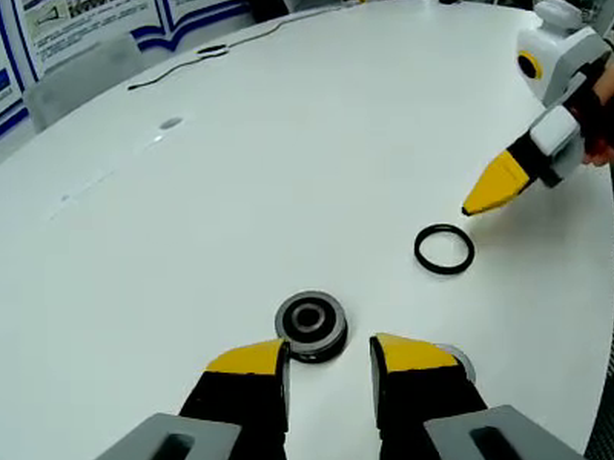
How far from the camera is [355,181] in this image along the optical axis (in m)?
0.298

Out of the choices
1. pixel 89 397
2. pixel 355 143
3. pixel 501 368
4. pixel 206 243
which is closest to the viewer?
pixel 501 368

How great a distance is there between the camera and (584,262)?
0.605ft

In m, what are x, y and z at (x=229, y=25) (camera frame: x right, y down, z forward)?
(-0.655, -1.627, 2.193)

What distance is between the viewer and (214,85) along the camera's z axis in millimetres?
585

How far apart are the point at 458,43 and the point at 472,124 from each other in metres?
0.416

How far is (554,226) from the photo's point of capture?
21.5 centimetres

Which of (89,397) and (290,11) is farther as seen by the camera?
(290,11)

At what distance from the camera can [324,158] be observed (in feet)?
1.095

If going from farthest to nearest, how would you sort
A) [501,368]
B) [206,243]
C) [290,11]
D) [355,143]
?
[290,11]
[355,143]
[206,243]
[501,368]

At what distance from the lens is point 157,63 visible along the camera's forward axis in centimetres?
191.1

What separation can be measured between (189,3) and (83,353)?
246.9 cm

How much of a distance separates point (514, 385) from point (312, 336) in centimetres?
12.4

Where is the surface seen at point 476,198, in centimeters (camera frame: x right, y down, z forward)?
(11.4, -1.9, 19.8)

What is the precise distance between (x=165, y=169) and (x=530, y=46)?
0.412 meters

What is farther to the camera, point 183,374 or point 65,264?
point 65,264

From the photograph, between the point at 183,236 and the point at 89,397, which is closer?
the point at 89,397

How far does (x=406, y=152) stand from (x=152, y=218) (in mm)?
271

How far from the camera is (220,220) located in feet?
0.958

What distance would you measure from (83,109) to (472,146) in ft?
3.120

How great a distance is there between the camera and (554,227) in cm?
21.4

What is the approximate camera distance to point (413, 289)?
0.209 meters

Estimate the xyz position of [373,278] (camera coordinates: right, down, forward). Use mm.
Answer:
(46, 34, 221)
